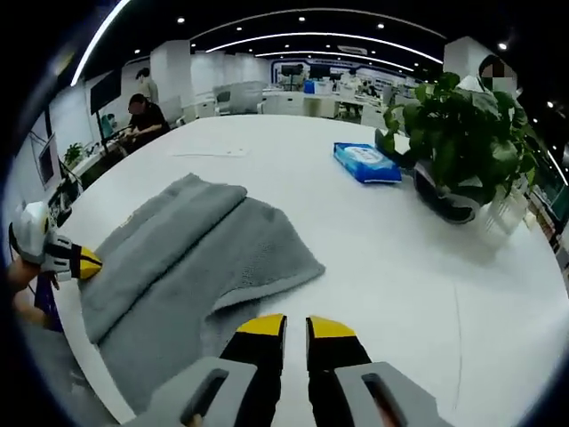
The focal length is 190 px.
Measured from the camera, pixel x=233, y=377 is 4.5 cm away.
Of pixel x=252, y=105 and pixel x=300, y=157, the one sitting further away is pixel x=252, y=105.
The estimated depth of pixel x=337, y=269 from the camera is 21.6 cm.
